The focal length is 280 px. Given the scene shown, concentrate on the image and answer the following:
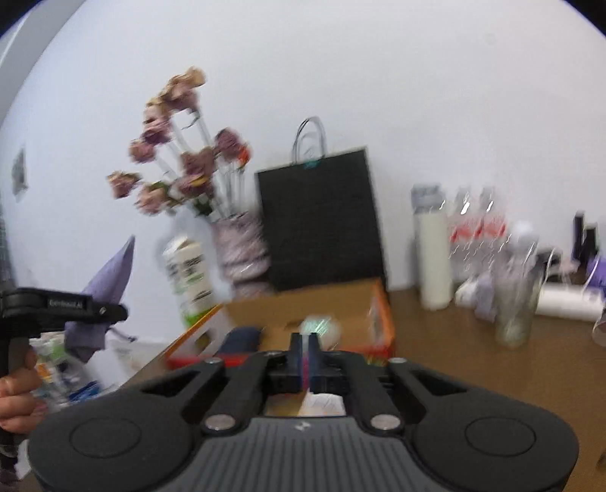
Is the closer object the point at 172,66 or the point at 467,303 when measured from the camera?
the point at 467,303

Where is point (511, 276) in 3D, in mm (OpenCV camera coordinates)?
(286, 5, 313)

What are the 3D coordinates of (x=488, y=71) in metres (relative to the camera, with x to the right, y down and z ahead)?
(0.447, -0.489, 0.438)

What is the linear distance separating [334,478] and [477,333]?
44.5cm

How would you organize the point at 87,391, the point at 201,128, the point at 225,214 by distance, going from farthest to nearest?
the point at 87,391
the point at 201,128
the point at 225,214

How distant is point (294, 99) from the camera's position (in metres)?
0.594

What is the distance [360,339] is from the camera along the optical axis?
460 mm

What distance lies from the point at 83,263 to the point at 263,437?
4.518 ft

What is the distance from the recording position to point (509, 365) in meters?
0.287

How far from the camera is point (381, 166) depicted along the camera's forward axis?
0.595m

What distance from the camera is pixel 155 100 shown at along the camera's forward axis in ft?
1.488

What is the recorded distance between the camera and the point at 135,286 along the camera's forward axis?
3.047 feet

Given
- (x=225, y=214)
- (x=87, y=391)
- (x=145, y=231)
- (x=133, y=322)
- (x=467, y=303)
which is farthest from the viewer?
(x=87, y=391)

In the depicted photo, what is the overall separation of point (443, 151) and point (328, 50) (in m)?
0.373

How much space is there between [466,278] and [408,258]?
150 millimetres

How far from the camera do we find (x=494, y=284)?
0.349 metres

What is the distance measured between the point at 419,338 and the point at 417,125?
46.3 cm

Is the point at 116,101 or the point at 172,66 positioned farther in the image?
the point at 116,101

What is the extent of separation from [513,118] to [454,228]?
1.113 feet

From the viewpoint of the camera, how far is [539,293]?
0.297 metres

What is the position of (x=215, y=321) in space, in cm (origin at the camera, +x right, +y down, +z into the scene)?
(-17.8, 9.8, 53.7)

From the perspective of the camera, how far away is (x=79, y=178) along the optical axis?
34.24 inches

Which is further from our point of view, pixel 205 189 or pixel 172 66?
pixel 172 66
